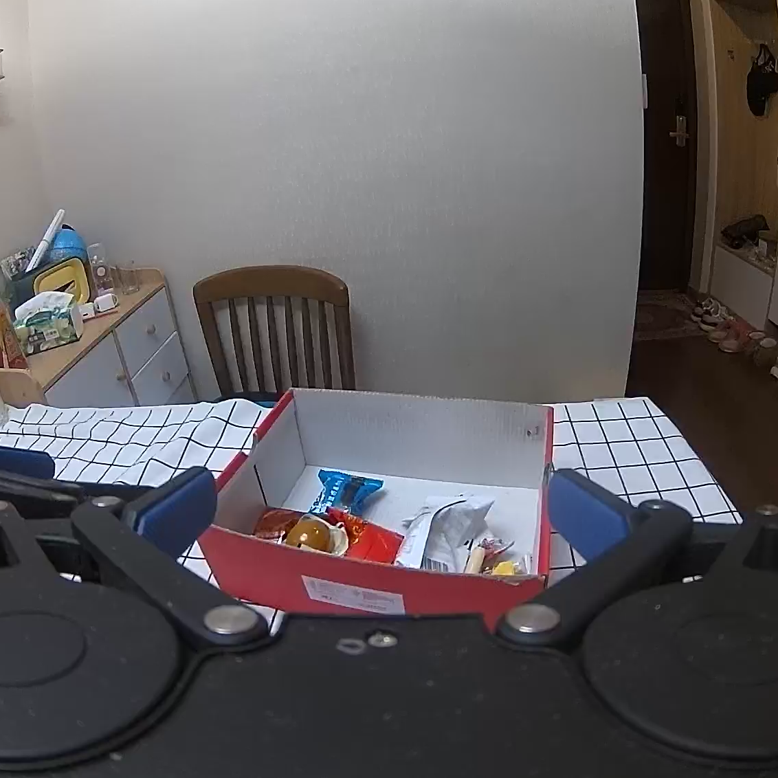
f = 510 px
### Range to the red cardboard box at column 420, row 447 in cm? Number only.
53.1

